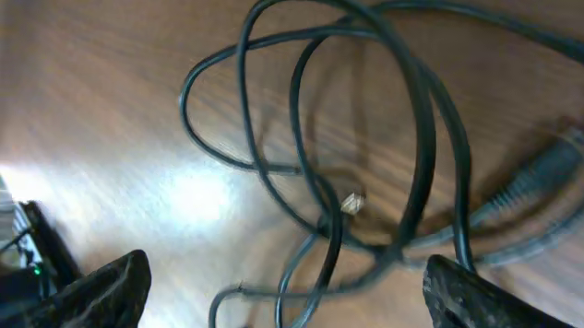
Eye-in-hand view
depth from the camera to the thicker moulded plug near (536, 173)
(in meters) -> 0.137 m
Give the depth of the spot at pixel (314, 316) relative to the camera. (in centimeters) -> 20.7 cm
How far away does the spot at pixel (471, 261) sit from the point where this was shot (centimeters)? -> 15.0 cm
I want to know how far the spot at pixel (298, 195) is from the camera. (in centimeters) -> 21.3 cm
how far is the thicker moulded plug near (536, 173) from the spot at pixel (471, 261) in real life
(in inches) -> 2.0 in
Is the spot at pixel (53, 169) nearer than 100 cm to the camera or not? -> yes
